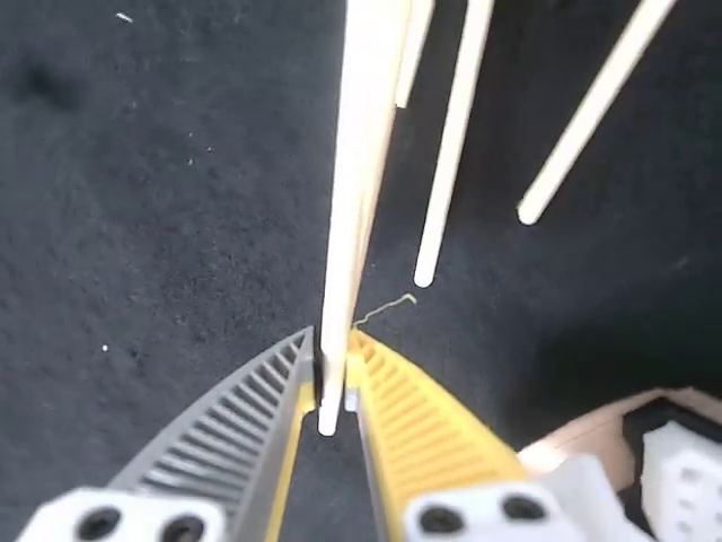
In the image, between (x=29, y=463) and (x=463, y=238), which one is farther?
(x=29, y=463)

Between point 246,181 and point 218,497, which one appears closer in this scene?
point 218,497

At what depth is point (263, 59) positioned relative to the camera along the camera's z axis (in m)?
0.15

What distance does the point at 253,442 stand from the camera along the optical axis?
0.09 metres

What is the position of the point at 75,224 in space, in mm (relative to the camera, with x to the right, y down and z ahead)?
(-97, -14, 182)

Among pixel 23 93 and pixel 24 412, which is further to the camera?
pixel 24 412

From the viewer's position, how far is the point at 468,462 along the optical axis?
8.5 cm

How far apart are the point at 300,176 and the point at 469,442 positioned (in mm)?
99

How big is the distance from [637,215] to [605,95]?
34 millimetres

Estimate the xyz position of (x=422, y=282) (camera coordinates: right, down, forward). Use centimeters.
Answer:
(2.3, 0.6, 16.1)

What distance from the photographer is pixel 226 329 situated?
181 mm

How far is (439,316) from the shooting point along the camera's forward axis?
163 millimetres

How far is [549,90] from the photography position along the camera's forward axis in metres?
0.14

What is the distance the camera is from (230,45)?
154 millimetres

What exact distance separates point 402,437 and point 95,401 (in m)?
0.16

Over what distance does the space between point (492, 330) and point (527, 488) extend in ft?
0.29

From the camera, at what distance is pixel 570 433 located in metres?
0.16
